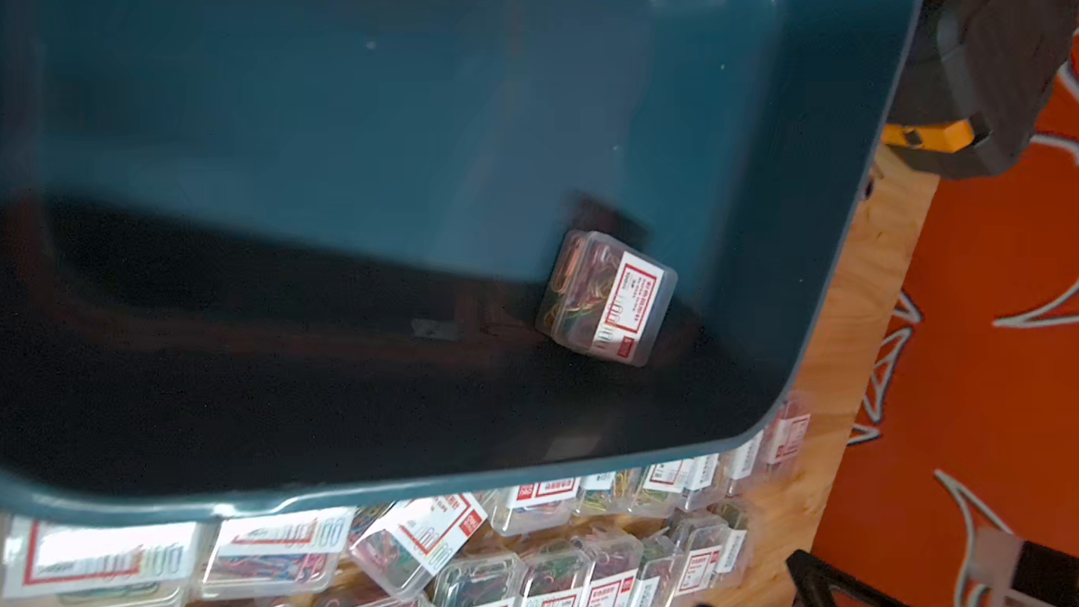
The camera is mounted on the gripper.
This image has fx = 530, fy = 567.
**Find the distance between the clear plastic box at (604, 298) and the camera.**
The distance between the lens and the clear plastic box at (604, 298) is 24.6 centimeters.

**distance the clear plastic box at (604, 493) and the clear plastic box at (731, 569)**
Between the clear plastic box at (604, 493) and the clear plastic box at (731, 569), the distance is 23.0 centimeters.

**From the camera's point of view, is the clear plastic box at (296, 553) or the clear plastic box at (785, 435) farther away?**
Out of the clear plastic box at (785, 435) and the clear plastic box at (296, 553), the one further from the camera is the clear plastic box at (785, 435).

